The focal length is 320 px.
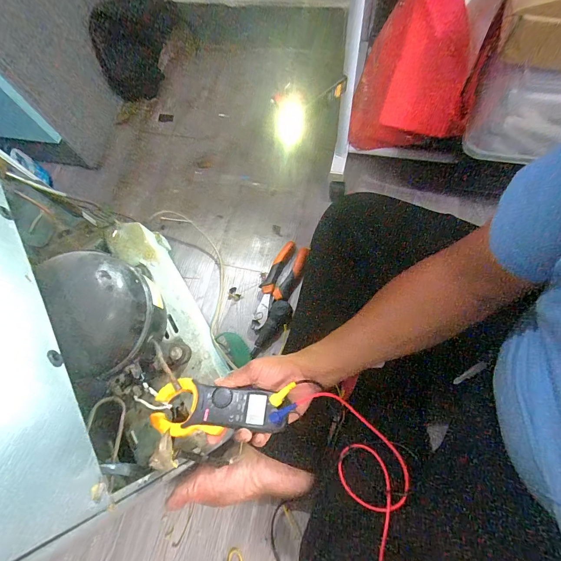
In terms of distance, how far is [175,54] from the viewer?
0.668m

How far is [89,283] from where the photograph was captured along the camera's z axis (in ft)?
1.283

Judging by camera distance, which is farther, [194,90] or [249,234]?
[194,90]

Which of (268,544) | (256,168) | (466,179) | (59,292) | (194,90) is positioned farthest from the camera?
(194,90)

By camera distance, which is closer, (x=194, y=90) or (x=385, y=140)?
(x=385, y=140)

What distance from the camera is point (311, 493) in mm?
457

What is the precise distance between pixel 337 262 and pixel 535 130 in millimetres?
316

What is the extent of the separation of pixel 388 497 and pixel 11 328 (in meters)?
0.497

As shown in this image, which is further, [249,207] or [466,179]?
[249,207]

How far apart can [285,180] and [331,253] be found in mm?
224

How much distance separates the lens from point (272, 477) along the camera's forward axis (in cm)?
46.7

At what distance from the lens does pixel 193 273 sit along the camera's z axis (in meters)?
0.650

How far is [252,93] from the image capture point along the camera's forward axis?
2.550 feet

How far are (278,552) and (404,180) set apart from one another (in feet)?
2.256

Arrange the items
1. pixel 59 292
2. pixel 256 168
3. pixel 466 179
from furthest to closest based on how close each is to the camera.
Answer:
pixel 256 168
pixel 466 179
pixel 59 292

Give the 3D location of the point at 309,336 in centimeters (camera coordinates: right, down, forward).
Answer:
(5.2, 9.9, 56.9)

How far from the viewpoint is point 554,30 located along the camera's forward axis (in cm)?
35.3

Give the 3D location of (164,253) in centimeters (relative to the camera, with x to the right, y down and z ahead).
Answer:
(-22.5, -5.3, 62.2)

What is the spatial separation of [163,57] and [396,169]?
0.536 m

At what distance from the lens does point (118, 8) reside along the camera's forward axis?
0.583 m

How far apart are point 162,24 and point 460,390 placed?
79.7 cm

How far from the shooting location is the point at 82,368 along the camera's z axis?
15.14 inches

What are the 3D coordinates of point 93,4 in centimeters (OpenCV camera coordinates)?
(-33.9, -50.0, 57.9)
